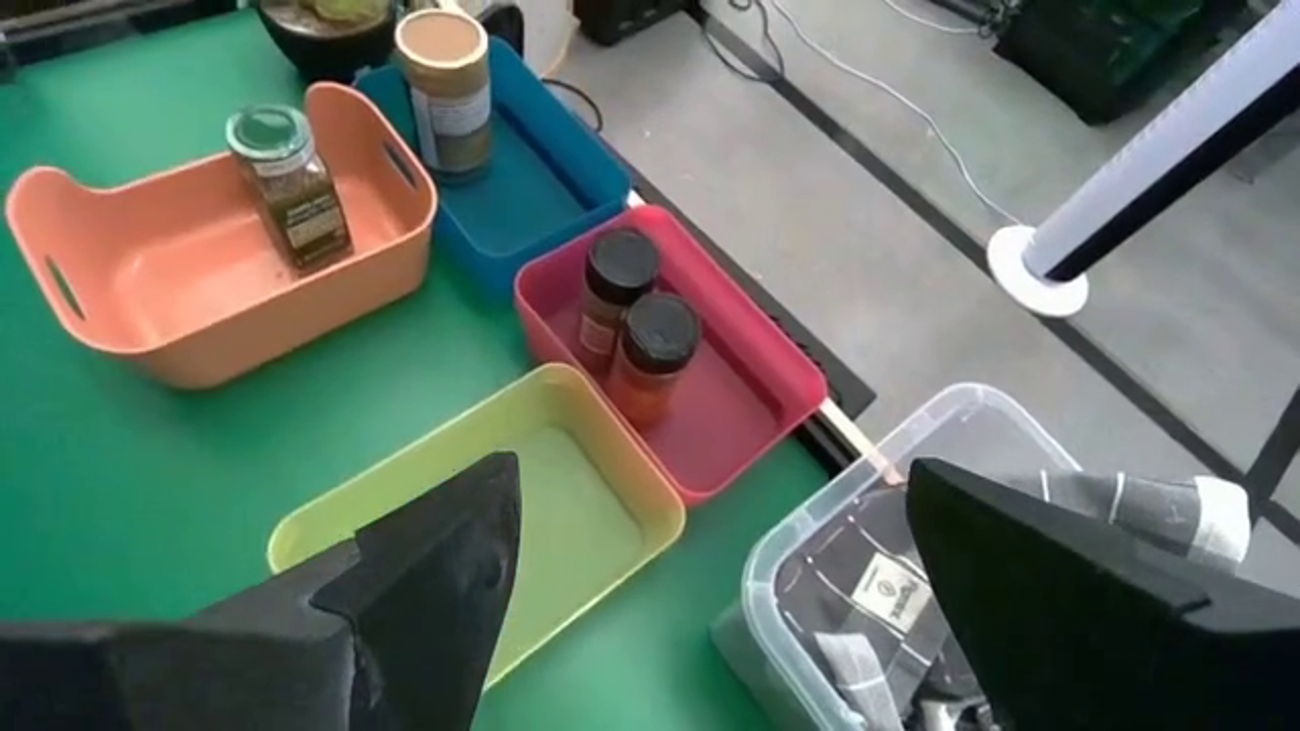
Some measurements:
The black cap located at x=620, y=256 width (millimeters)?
41 millimeters
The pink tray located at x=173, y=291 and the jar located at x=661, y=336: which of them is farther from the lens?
the pink tray
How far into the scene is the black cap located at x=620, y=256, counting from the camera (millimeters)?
388 millimeters
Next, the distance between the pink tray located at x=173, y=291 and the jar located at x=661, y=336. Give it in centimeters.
33.1 centimeters
